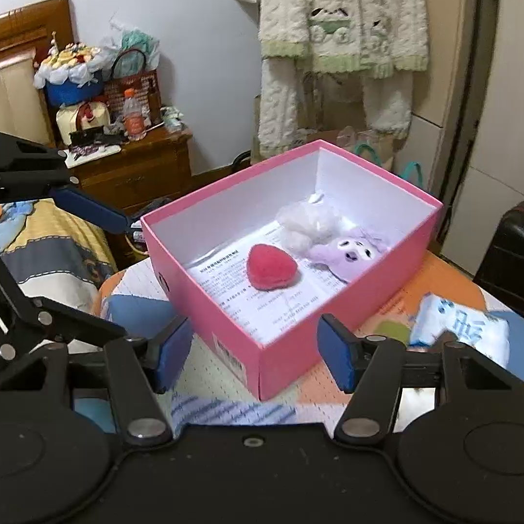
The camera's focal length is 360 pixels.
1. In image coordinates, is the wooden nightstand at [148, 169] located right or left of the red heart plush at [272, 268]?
left
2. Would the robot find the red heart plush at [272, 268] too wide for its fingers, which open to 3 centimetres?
Yes
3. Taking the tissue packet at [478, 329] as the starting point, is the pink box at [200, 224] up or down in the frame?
up
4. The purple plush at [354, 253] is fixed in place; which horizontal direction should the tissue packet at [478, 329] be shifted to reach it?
left
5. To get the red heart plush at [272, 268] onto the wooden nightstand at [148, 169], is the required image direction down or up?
up
